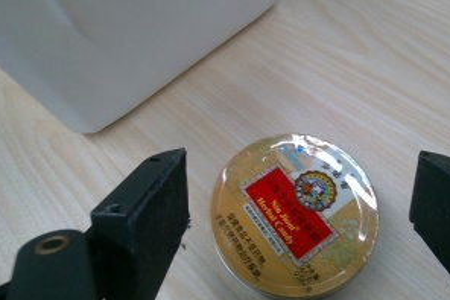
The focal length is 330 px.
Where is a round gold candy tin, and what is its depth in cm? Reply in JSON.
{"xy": [294, 213], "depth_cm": 13.4}
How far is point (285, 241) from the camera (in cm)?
12.8
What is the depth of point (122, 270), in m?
0.067
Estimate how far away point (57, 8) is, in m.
0.122
